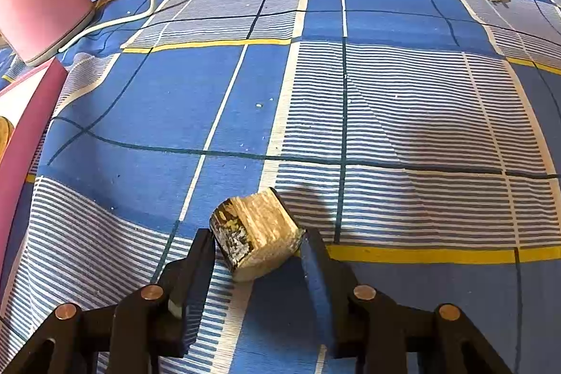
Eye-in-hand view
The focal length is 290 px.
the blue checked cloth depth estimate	152 mm.
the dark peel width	29 mm.
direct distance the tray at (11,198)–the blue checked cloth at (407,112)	276 mm.
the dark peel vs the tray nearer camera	The dark peel.
